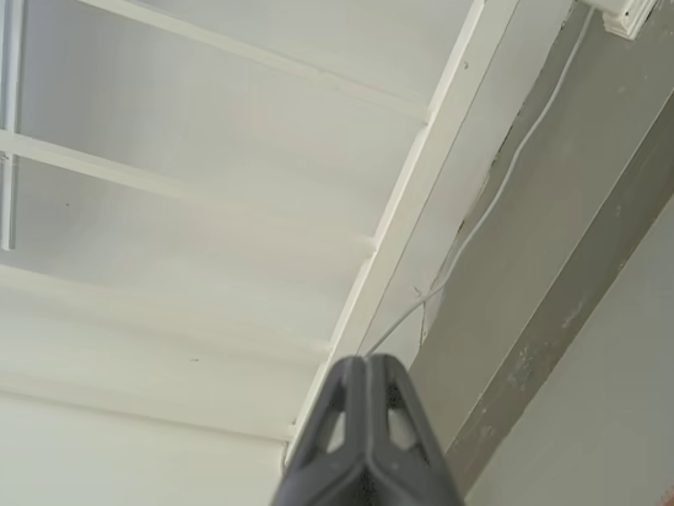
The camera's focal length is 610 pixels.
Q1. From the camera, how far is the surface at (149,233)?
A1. roughly 104 cm

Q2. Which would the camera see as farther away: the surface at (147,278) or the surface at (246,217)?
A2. the surface at (147,278)

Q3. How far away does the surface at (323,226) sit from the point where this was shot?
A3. roughly 84 cm

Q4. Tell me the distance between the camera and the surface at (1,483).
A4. roughly 91 cm

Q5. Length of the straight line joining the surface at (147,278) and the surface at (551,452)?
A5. roughly 73 cm

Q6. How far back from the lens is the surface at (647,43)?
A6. roughly 69 cm

